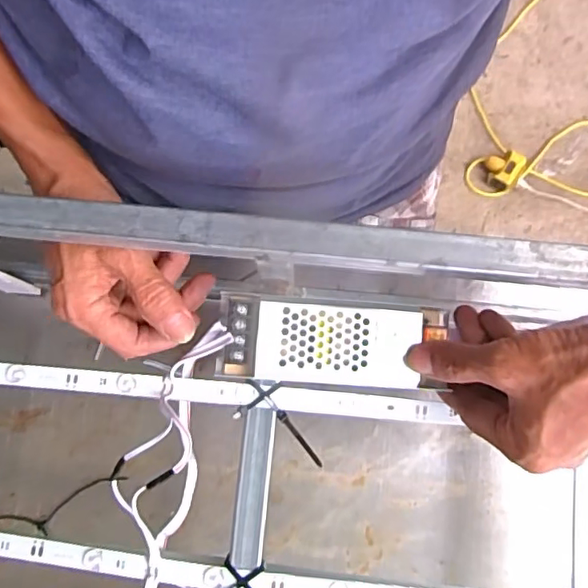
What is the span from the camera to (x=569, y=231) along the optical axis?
1303 millimetres

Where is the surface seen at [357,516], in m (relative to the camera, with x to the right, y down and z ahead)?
(0.052, 0.181, 0.466)

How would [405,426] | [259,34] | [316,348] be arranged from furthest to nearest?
[405,426], [316,348], [259,34]

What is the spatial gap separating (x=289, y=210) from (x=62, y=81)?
160 millimetres

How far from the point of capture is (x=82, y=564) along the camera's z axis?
14.01 inches

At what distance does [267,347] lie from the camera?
349 millimetres

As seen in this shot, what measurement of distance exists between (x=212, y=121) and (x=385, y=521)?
34.4 centimetres

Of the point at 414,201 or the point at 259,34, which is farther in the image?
the point at 414,201

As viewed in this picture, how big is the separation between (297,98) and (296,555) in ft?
1.162

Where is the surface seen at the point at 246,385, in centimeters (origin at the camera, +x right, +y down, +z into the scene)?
(-3.1, 5.9, 36.8)

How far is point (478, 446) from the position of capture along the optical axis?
1.562 feet

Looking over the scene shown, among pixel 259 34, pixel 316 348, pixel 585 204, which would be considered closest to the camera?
pixel 259 34

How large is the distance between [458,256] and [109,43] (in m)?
0.201

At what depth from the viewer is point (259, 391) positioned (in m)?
0.368

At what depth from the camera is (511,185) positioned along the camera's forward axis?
1.286m

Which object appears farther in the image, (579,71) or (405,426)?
(579,71)

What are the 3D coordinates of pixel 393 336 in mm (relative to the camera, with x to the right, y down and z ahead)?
(62, 27, 355)

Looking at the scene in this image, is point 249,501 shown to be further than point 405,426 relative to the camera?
No

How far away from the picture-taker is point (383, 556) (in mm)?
460

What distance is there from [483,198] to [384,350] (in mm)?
1048

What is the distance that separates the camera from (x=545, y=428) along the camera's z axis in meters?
0.291

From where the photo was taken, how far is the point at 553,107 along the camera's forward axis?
1.351m

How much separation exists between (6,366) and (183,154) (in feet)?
0.636
